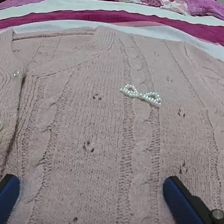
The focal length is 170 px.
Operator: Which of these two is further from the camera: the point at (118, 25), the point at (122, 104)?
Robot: point at (118, 25)
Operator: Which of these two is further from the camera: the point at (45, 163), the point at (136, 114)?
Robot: point at (136, 114)
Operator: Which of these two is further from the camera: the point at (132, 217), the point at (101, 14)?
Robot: point at (101, 14)
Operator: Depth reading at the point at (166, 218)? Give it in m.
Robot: 0.076
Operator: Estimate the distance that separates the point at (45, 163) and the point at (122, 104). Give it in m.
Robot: 0.076
